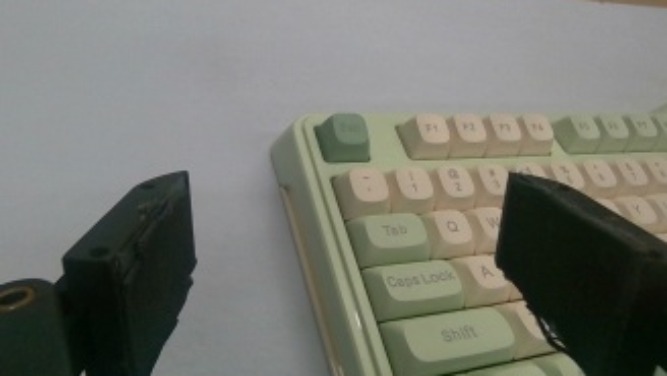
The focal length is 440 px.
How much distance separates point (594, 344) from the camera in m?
0.076

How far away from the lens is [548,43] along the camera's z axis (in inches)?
14.51

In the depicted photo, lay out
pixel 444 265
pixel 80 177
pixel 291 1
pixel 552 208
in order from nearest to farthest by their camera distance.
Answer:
pixel 552 208 < pixel 444 265 < pixel 80 177 < pixel 291 1

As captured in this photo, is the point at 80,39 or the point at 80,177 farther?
the point at 80,39

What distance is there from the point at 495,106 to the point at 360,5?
128 millimetres

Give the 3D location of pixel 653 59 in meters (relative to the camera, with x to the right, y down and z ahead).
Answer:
(0.274, -0.110, 0.399)

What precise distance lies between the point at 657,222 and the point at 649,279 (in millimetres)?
158

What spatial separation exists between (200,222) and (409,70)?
0.179m

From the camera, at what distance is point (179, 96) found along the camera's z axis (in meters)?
0.220

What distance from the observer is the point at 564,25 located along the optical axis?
402mm

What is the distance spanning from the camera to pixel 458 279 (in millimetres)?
149

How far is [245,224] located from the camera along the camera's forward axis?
180 millimetres

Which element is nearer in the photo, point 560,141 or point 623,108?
point 560,141

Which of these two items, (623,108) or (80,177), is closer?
(80,177)

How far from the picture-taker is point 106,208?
0.548 feet

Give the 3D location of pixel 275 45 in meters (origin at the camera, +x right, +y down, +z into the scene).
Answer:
(-0.036, -0.088, 0.272)

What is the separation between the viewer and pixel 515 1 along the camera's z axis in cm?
41.4

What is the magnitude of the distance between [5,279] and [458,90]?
0.850 feet

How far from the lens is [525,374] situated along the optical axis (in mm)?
134

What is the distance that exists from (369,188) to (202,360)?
0.081 m

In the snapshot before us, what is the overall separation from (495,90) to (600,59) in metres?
0.138

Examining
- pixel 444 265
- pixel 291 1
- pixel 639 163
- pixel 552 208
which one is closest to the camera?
pixel 552 208

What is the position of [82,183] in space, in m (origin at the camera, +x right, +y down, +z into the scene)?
(-0.102, -0.002, 0.172)
